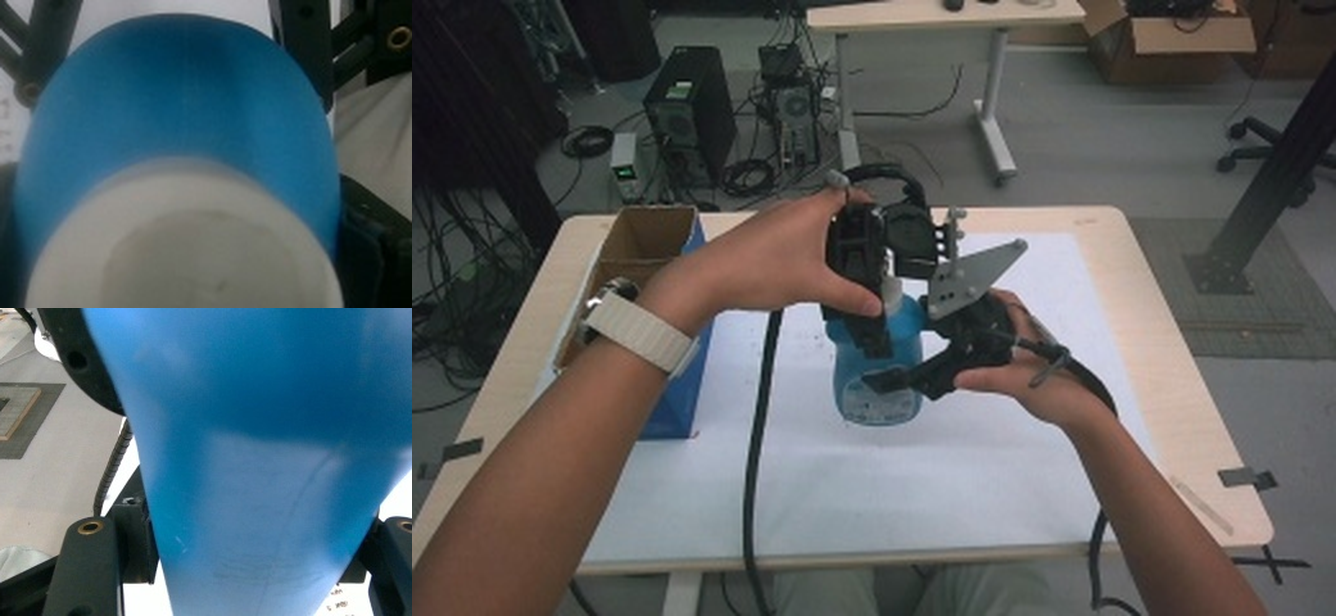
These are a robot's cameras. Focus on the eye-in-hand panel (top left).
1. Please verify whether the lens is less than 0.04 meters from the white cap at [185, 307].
no
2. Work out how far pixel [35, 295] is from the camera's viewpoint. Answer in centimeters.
approximately 6.2 centimeters
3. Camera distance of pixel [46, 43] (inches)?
approximately 4.4 inches
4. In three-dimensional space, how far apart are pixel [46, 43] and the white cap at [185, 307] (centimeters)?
approximately 7.7 centimeters
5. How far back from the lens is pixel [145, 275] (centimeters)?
approximately 5.9 centimeters
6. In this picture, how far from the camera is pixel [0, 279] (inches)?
approximately 2.9 inches
